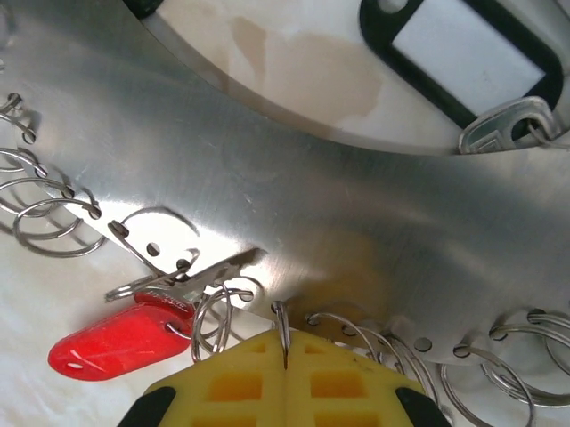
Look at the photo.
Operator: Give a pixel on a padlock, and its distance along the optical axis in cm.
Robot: no padlock in this image
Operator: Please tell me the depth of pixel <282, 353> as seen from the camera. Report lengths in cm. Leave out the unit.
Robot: 7.7
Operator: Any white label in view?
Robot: yes
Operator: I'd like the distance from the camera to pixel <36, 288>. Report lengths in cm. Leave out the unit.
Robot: 11.5
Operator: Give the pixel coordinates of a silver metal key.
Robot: <508, 133>
